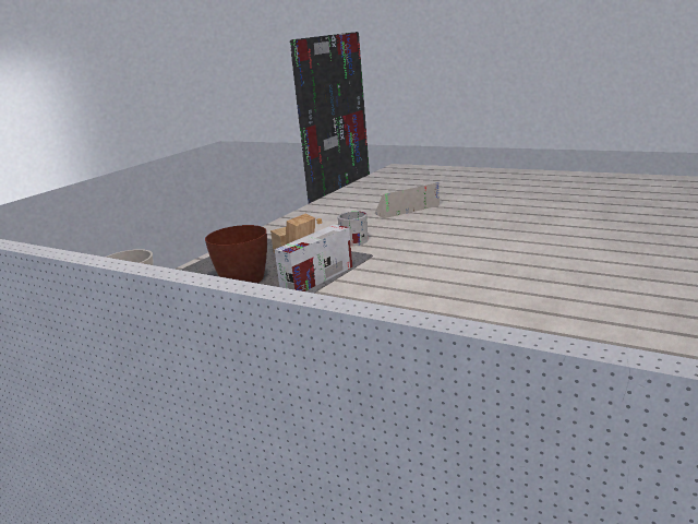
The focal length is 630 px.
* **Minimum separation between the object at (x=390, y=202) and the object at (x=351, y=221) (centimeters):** 11
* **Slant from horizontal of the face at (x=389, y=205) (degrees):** 90
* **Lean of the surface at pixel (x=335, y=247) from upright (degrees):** 0
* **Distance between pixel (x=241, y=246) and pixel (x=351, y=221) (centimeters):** 23
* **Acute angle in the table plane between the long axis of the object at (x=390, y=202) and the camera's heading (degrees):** 66
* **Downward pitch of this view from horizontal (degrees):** 21
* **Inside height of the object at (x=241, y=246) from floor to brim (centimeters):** 7
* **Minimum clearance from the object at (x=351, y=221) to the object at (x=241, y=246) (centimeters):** 16
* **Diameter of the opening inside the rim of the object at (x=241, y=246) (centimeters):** 9
